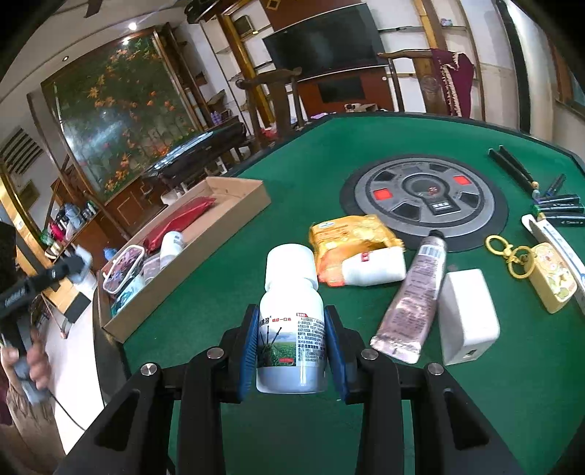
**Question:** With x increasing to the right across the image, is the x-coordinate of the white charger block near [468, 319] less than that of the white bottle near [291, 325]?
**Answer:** No

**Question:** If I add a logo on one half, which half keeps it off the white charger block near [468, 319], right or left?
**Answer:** Left

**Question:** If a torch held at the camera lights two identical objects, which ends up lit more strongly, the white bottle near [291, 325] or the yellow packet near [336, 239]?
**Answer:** The white bottle

